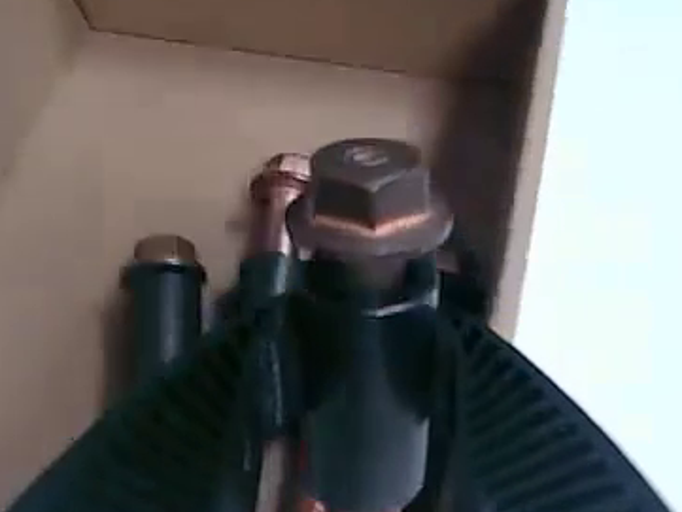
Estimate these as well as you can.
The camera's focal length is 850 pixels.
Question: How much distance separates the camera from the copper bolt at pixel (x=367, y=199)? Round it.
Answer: 11 centimeters

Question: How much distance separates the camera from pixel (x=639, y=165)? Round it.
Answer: 23 centimeters

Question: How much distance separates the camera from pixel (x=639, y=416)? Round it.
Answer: 20 centimeters

